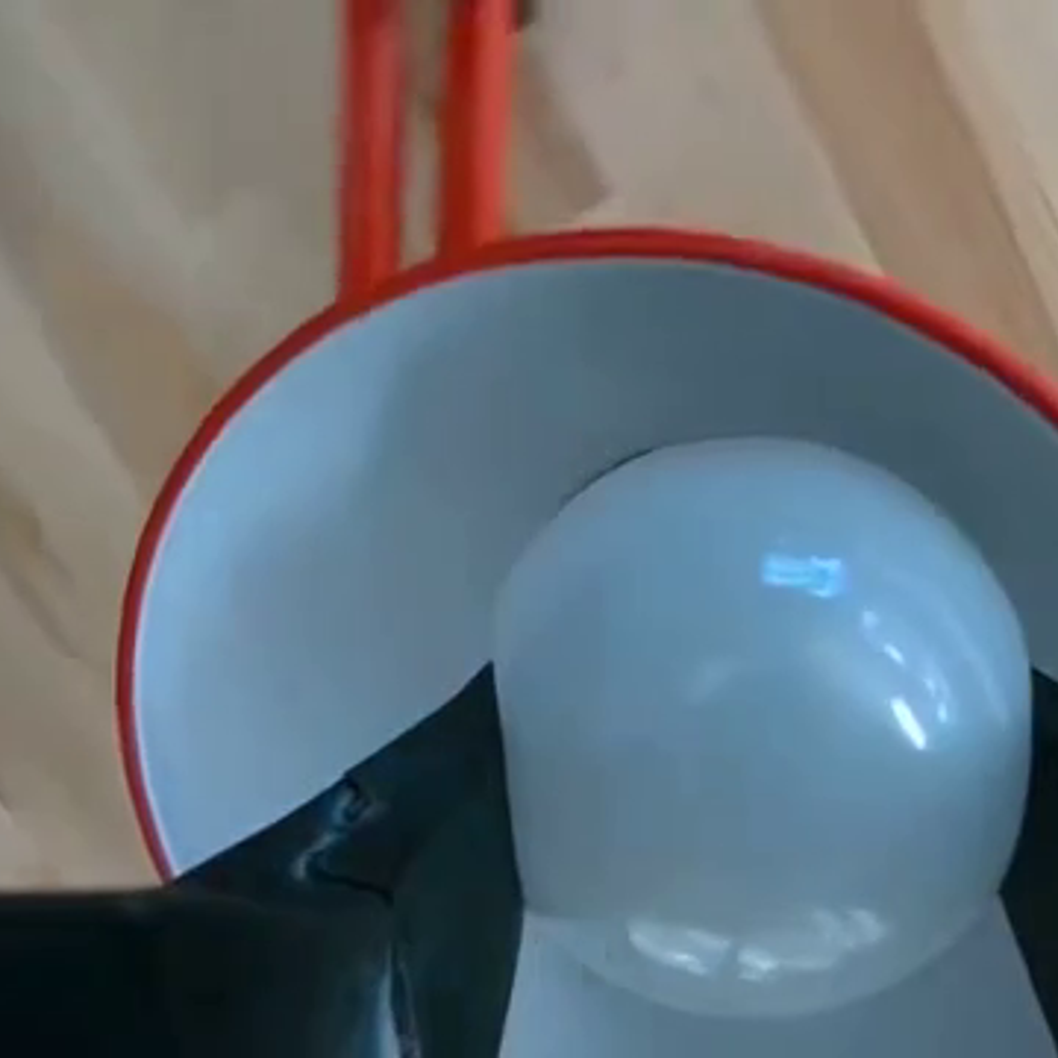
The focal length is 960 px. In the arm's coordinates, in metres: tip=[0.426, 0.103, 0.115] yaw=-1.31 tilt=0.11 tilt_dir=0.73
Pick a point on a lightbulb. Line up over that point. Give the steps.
Lightbulb: pixel (762, 706)
Where the gripper would land: (762, 694)
Error right in the image ≈ -0.002 m
Error up in the image ≈ 0.009 m
Image right, in the arm's axes = (cos(yaw), sin(yaw)) = (cos(-1.31), sin(-1.31)) = (0.258, -0.966)
Image up, in the arm's axes = (-sin(yaw), cos(yaw)) = (0.966, 0.258)
Move = error right × image right + error up × image up = -0.002 × (0.258, -0.966) + 0.009 × (0.966, 0.258) = (0.008, 0.004) m
New position = tip + move = (0.426, 0.103) + (0.008, 0.004) = (0.434, 0.107) m
Length of the move = √(0.008² + 0.004²) = 0.009 m
Lined up to begin with (within 0.02 m)? 0.009 < 0.02, so yes
